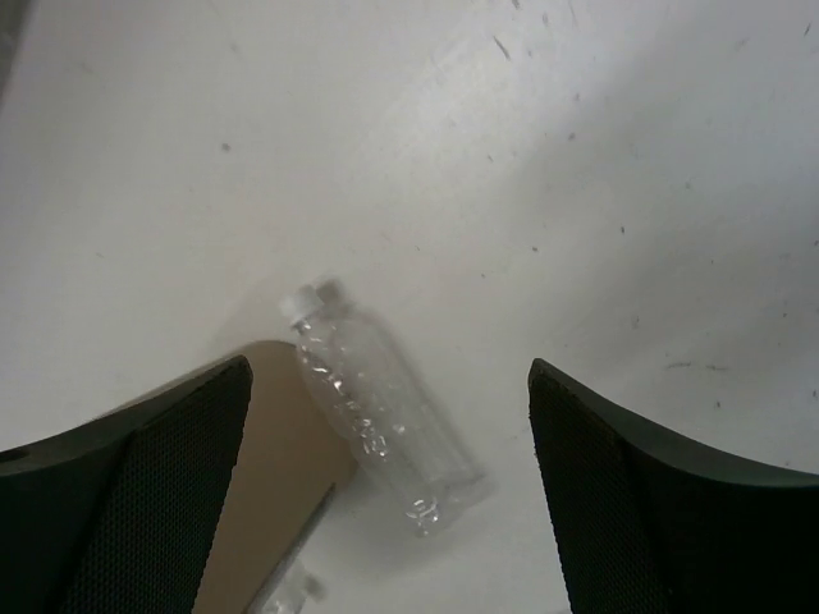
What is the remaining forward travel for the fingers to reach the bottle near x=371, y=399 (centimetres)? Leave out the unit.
13.4
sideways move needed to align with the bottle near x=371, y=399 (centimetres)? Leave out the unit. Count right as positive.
-2.7
